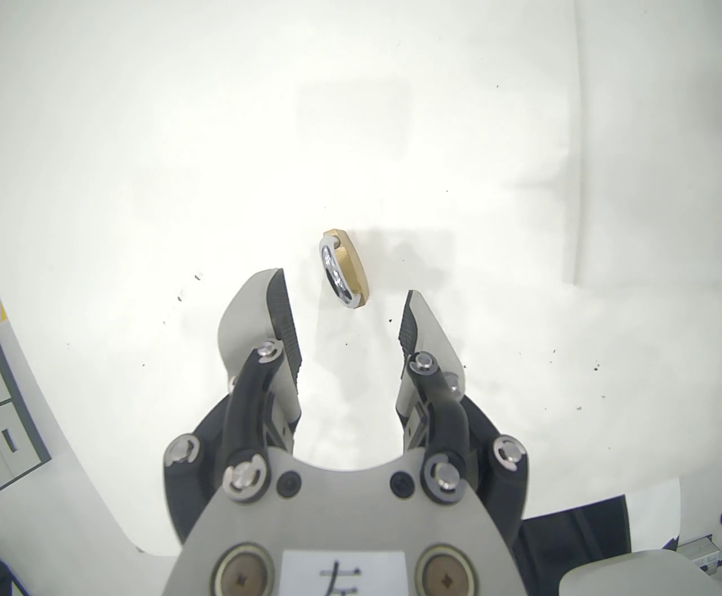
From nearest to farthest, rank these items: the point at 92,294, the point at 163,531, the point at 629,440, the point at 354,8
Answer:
the point at 354,8, the point at 629,440, the point at 92,294, the point at 163,531

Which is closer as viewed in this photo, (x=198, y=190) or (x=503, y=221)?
(x=503, y=221)

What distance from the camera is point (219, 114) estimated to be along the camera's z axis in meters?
0.172

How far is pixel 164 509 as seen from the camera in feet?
0.841

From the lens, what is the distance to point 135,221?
0.194 metres

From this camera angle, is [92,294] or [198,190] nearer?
[198,190]

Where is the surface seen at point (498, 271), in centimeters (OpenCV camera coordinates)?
(9.1, -1.6, 16.5)

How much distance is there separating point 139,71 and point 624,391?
1.303 ft

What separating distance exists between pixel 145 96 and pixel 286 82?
0.344 feet

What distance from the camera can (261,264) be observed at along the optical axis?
18.7 centimetres

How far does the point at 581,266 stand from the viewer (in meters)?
0.156

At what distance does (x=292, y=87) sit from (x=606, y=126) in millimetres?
185

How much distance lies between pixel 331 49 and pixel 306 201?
0.090 metres

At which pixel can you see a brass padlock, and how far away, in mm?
[351,266], 150 mm

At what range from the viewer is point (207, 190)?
0.182 metres

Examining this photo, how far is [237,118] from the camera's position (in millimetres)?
170

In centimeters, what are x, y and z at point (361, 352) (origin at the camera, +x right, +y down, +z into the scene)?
(0.7, 3.8, 18.9)

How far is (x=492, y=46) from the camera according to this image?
0.141 m

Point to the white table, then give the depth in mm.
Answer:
(170, 140), 180 mm
